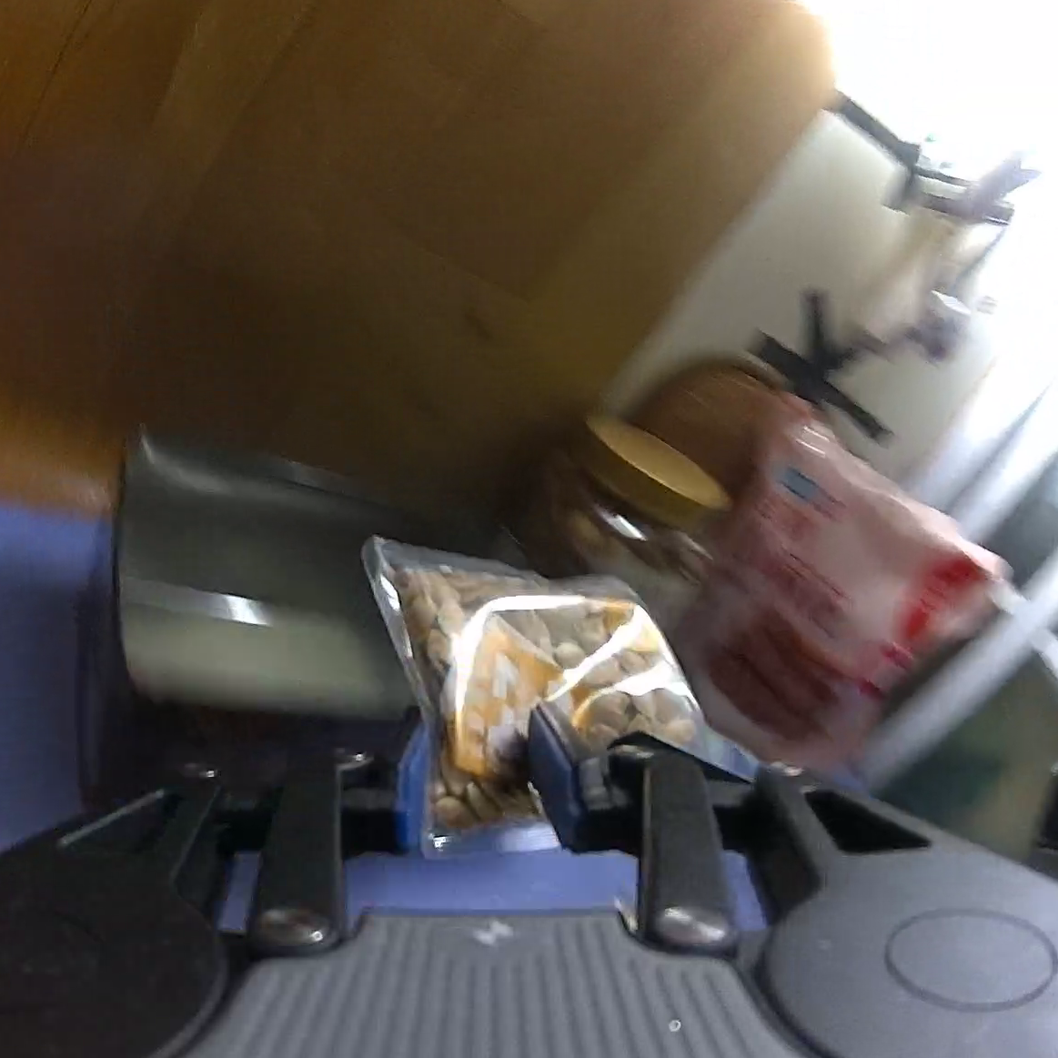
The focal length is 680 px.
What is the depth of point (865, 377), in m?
0.467
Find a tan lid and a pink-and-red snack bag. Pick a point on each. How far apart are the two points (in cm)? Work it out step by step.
Tan lid: at (624, 459), depth ≈ 34.8 cm
Pink-and-red snack bag: at (837, 582), depth ≈ 42.3 cm
Difference in the image plane ≈ 18.1 cm
Depth difference = 42.3 − 34.8 = 7.5 cm
Distance = √(difference in the image plane² + depth difference²) = √(18.1² + 7.5²) = 19.6 cm
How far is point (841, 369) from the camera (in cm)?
44.7
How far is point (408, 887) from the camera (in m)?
0.255
